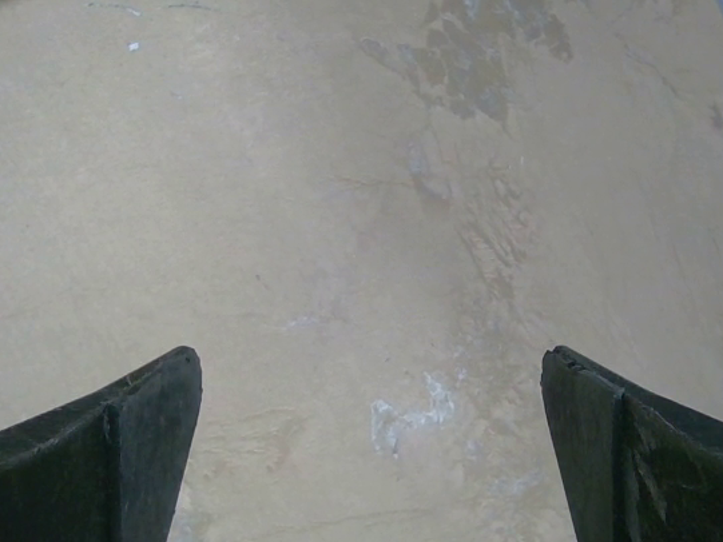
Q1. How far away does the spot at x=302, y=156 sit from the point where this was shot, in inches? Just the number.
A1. 14.4

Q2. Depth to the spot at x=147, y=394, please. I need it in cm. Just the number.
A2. 11.5

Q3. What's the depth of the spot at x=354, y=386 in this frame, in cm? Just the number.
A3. 34.7

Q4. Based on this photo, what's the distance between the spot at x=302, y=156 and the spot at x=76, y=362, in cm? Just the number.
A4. 17.4

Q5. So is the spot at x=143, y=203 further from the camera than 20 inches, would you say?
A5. no

